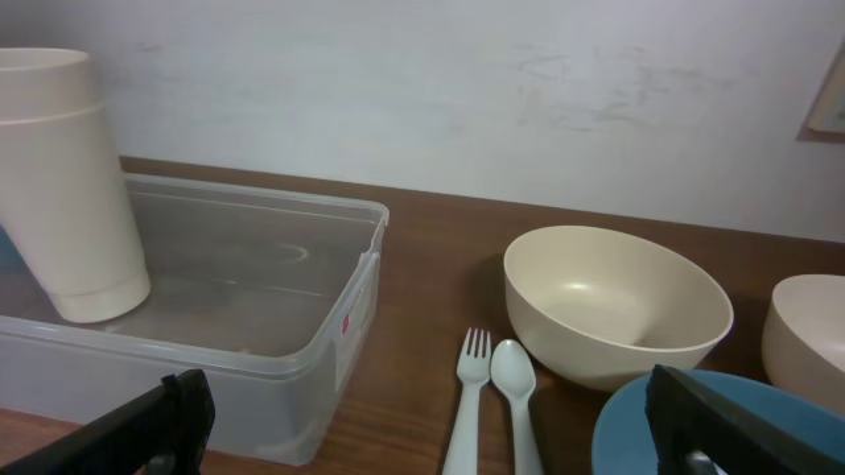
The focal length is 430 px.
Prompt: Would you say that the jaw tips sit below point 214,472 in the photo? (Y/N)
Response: N

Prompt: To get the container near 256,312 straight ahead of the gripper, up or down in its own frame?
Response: down

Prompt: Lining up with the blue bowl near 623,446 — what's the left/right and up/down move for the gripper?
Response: right by 10.9cm, down by 12.6cm

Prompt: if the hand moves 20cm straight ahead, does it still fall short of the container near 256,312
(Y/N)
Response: Y

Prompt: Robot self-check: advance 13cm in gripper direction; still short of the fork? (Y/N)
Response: Y

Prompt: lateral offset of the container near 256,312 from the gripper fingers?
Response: left by 14.5cm

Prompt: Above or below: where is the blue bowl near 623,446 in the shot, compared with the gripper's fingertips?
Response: below

